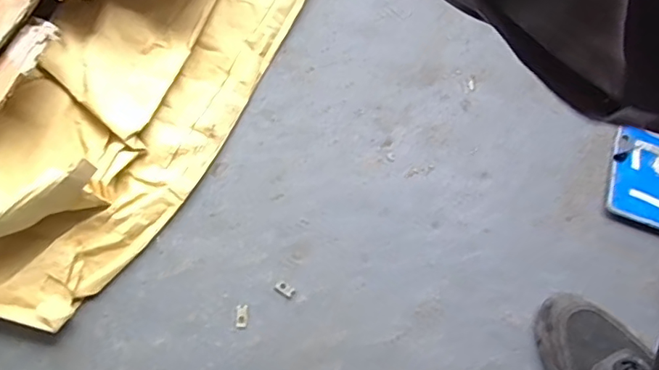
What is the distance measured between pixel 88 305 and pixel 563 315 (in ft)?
1.725

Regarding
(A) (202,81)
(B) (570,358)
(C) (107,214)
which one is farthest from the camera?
(A) (202,81)

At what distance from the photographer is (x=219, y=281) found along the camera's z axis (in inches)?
23.02

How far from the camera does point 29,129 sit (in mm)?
600

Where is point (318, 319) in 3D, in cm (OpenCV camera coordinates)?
(-1.3, 15.2, 56.7)

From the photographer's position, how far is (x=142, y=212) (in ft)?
1.945

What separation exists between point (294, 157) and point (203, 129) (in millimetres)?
122

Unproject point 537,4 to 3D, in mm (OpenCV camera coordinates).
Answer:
(71, -62, 171)

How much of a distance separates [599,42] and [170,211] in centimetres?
52.3

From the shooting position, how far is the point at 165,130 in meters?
0.638

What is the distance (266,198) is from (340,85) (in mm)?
187

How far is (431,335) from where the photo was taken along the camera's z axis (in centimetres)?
56.8

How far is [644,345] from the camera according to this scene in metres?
0.534

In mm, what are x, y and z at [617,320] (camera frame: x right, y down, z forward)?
(318, 149, 552)

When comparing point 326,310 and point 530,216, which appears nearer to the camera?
point 326,310

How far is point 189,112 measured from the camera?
2.143ft

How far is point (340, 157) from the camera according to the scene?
2.123ft

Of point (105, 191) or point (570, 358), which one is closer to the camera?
point (570, 358)

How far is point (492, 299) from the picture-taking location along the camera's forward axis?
585 millimetres

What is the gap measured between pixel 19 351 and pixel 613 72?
0.617 m

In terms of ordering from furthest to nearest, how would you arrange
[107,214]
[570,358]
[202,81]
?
[202,81], [107,214], [570,358]

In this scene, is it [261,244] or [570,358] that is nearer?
[570,358]

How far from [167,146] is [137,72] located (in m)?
0.105
